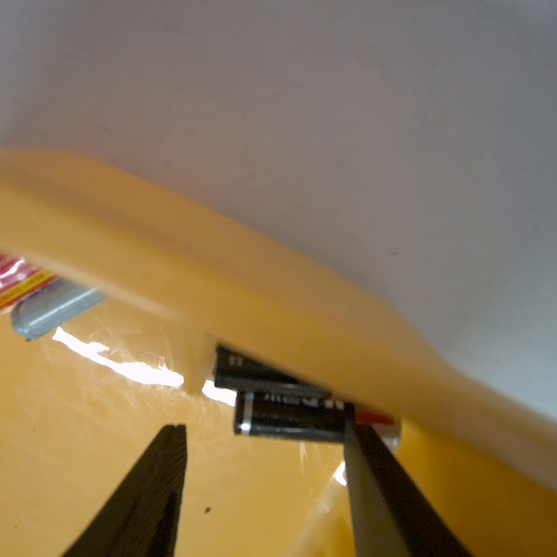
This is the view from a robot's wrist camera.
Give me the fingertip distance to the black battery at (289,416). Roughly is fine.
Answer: Approximately 1 centimeter.
